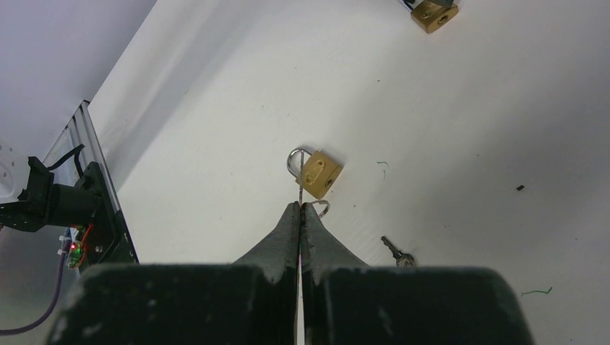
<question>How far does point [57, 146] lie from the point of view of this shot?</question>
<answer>69.0 centimeters</answer>
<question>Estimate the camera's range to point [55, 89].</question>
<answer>64.2 centimeters</answer>
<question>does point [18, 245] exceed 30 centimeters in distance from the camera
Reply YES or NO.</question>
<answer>YES</answer>
